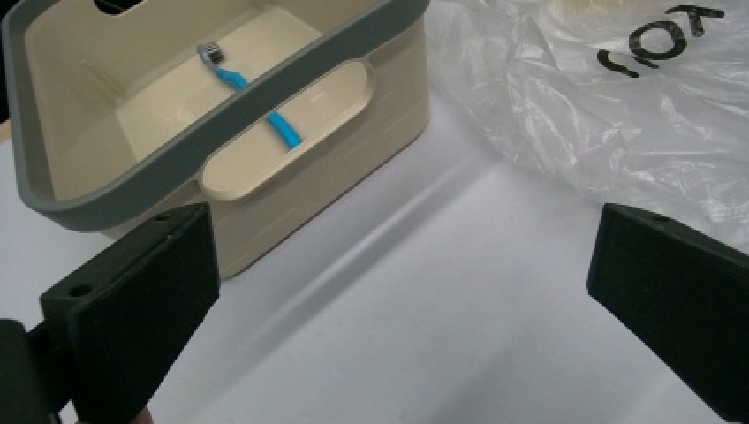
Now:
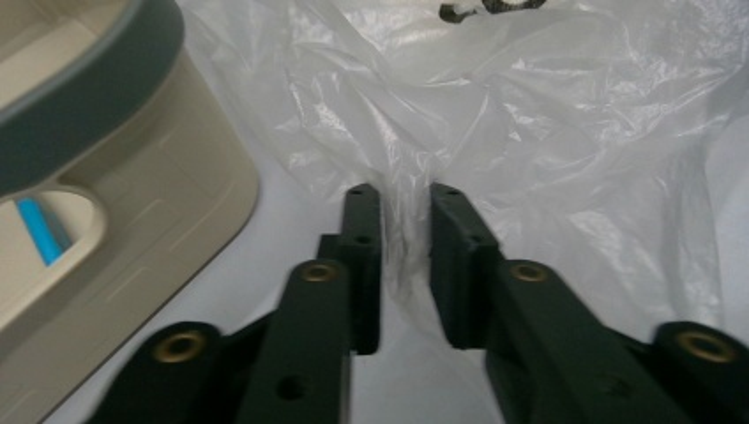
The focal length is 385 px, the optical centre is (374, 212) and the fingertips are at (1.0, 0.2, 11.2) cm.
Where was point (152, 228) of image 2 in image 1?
[384, 110]
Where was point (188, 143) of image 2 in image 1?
[416, 59]
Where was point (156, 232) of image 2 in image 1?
[385, 114]
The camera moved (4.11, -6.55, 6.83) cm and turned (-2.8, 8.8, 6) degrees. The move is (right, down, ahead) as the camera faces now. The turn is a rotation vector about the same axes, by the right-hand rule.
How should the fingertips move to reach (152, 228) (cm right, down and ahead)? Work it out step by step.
Same point in image 1: (384, 110)
Lens distortion: small
With the camera's turn undone = (384, 110) rotated by (2.8, -8.8, -6) degrees = (312, 91)
Parallax in x = 312 - 152 = 160 px
Pixels from centre = 312 - 374 = -62 px
Depth = (focal length * move right - pixels from centre * move ahead) / parallax = (385 * 4.11 - (-62) * 6.83) / 160 = (1582.35 - (-423.46)) / 160 = 2005.81 / 160 = 12.5 cm
Right of the camera = (x - centre x) * depth / focal length = (152 - 374) * 12.5 / 385 = -7.2 cm
Down from the camera = (y - centre y) * depth / focal length = (228 - 212) * 12.5 / 385 = 0.5 cm
From the fingertips = (right, down, depth) - fingertips = (-7.2, 0.5, 12.5) - (1.0, 0.2, 11.2) = (-8.2, 0.3, 1.3) cm
Between the fingers? no
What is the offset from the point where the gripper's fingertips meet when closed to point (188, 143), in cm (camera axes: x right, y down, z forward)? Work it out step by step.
Same point in image 1: (416, 59)
Lens distortion: small
With the camera's turn undone = (416, 59) rotated by (2.8, -8.8, -6) degrees = (340, 37)
Parallax in x = 340 - 188 = 152 px
Pixels from centre = 340 - 374 = -34 px
Depth = (focal length * move right - pixels from centre * move ahead) / parallax = (385 * 4.11 - (-34) * 6.83) / 152 = (1582.35 - (-232.22)) / 152 = 1814.57 / 152 = 11.9 cm
Right of the camera = (x - centre x) * depth / focal length = (188 - 374) * 11.9 / 385 = -5.7 cm
Down from the camera = (y - centre y) * depth / focal length = (143 - 212) * 11.9 / 385 = -2.1 cm
From the fingertips = (right, down, depth) - fingertips = (-5.7, -2.1, 11.9) - (1.0, 0.2, 11.2) = (-6.7, -2.3, 0.7) cm
Between the fingers? no
